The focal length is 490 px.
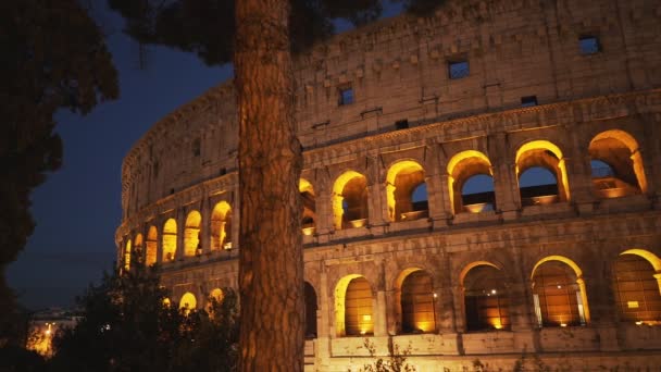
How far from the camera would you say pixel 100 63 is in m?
11.2

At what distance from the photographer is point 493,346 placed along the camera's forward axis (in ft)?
46.8

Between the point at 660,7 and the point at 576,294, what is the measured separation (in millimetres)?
9083

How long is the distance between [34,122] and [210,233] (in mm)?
11726

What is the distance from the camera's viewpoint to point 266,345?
12.8ft

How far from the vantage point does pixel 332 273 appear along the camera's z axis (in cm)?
1692

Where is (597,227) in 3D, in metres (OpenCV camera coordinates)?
(7.61, 1.19, 14.01)

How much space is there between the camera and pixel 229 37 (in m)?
7.84

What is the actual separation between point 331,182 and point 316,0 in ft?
32.8

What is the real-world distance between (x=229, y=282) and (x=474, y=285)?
9391mm

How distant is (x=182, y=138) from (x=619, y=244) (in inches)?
748

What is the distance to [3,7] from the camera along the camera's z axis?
9.76 metres

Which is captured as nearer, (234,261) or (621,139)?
(621,139)

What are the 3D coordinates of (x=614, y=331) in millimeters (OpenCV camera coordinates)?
(7676, 3919, 13273)

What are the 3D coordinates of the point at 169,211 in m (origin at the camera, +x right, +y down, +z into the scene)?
(-7.91, 1.25, 24.08)

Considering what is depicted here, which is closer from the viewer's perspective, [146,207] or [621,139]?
[621,139]

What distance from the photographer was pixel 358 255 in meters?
16.5

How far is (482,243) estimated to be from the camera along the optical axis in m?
15.0

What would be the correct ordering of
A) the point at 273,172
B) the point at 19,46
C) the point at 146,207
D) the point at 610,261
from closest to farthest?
the point at 273,172, the point at 19,46, the point at 610,261, the point at 146,207

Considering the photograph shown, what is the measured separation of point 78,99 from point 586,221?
44.7 feet

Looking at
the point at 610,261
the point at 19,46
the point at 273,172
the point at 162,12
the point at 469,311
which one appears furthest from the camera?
the point at 469,311

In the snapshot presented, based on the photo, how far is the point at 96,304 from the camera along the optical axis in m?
8.95

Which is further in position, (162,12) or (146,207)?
(146,207)
